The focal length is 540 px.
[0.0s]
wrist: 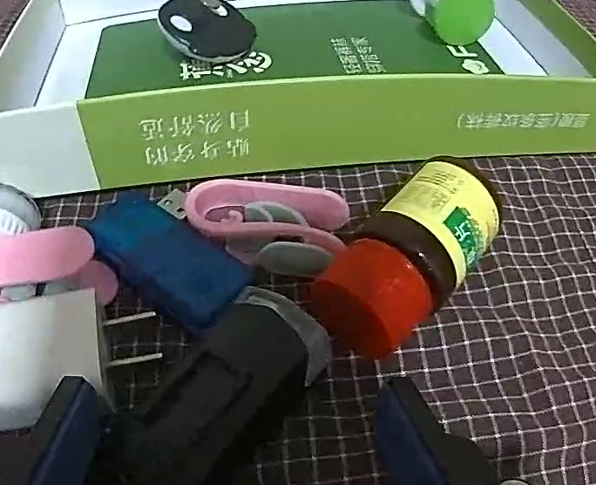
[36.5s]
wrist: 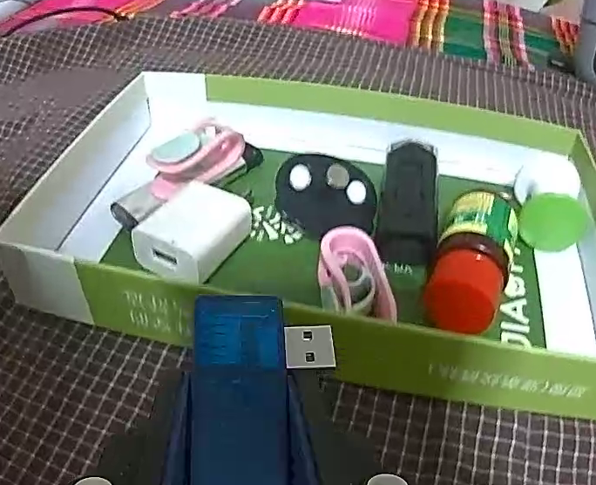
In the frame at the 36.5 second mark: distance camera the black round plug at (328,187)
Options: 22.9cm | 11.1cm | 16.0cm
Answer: 22.9cm
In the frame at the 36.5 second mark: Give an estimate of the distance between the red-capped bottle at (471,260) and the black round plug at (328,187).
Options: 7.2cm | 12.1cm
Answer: 7.2cm
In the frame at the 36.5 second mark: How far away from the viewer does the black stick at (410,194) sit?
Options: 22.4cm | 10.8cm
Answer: 22.4cm
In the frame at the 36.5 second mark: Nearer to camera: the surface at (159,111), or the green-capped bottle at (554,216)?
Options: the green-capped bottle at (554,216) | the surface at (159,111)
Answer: the green-capped bottle at (554,216)
